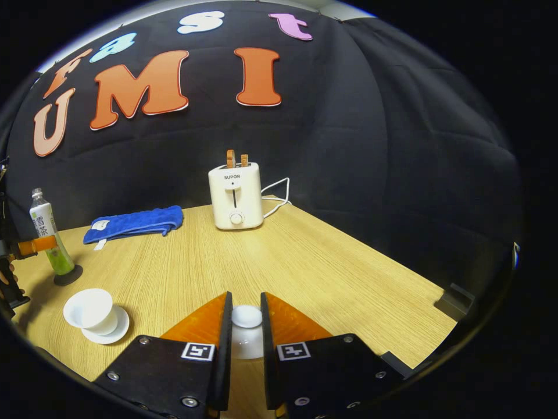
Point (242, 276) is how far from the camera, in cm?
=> 27.7 centimetres
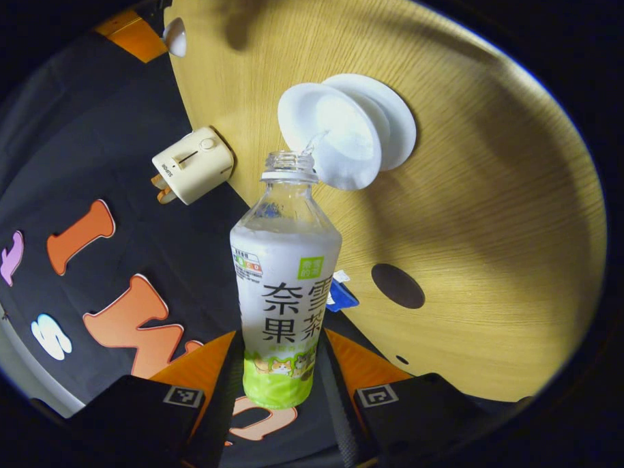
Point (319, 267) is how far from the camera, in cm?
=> 9.8 centimetres
